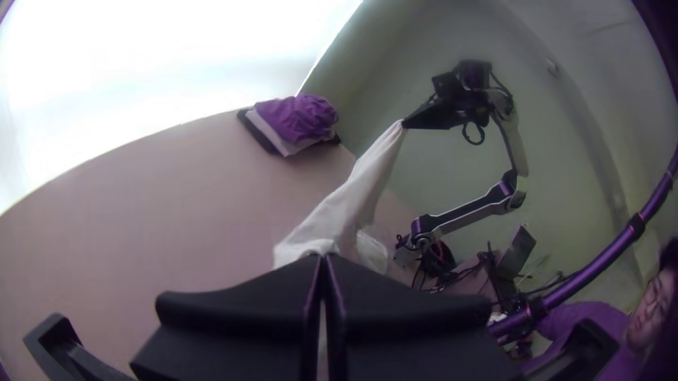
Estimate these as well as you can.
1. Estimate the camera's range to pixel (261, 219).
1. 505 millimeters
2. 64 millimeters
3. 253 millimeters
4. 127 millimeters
1
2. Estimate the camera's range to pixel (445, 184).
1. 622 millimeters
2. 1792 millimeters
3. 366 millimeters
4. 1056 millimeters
2
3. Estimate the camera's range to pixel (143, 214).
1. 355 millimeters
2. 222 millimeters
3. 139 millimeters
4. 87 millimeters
1
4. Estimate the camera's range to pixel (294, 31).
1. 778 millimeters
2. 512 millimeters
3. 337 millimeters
1
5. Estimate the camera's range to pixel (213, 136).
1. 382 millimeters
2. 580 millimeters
2
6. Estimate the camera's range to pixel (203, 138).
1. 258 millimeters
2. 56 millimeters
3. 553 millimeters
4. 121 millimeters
3
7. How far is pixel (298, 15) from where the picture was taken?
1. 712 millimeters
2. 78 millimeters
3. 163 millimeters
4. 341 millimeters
1
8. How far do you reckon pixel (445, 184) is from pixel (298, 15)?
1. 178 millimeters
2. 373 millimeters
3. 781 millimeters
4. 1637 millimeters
4
